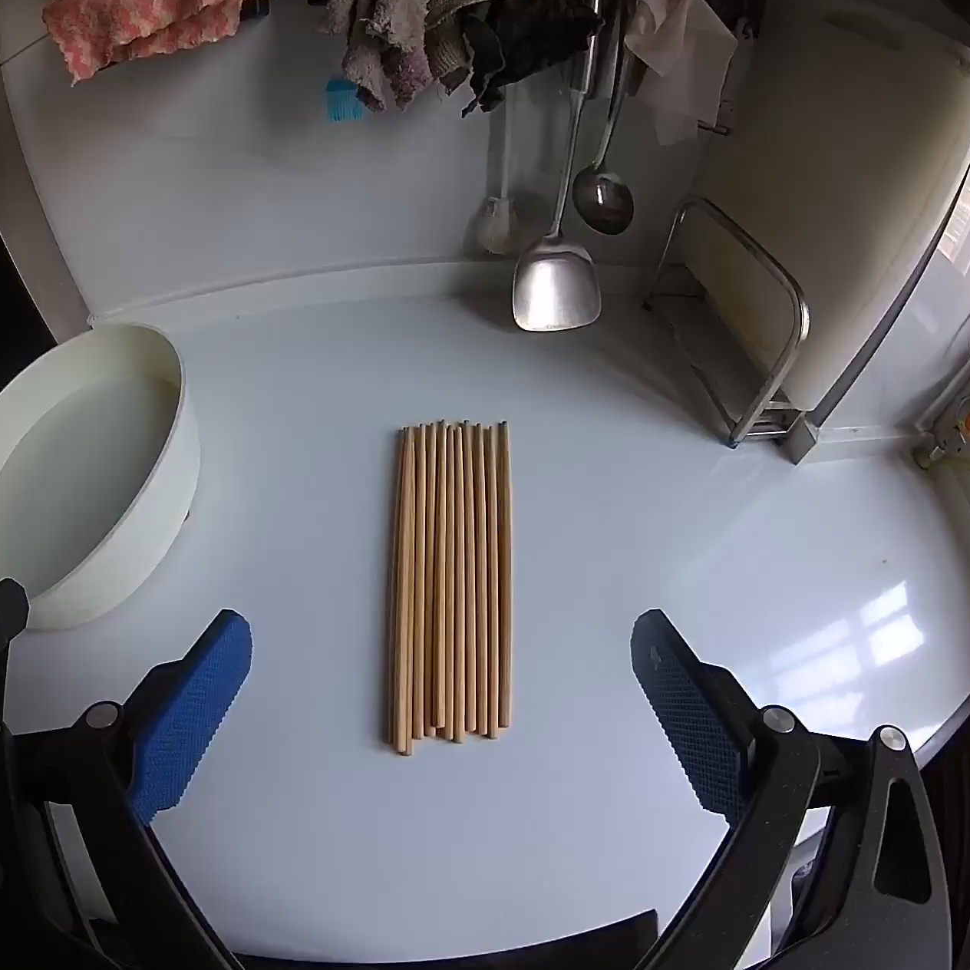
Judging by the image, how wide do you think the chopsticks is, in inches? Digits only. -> 3.2
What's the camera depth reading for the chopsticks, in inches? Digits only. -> 12.1
